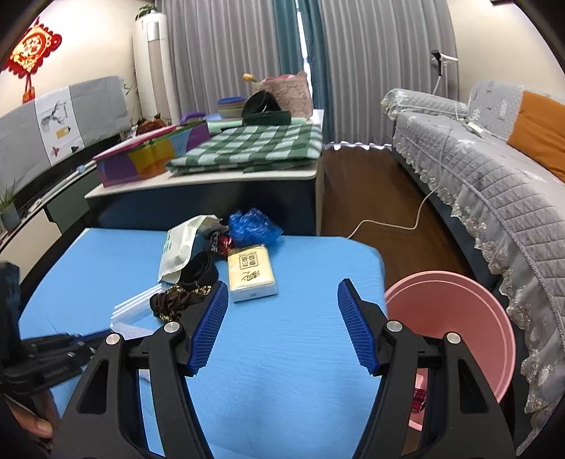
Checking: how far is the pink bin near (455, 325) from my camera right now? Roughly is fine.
0.27 m
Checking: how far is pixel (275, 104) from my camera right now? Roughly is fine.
0.63 m
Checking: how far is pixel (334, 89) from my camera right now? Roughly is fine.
1.64 m
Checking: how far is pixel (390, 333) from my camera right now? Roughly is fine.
0.07 m
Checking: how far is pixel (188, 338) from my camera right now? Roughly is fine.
0.07 m
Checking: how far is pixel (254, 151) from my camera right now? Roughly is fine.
0.33 m
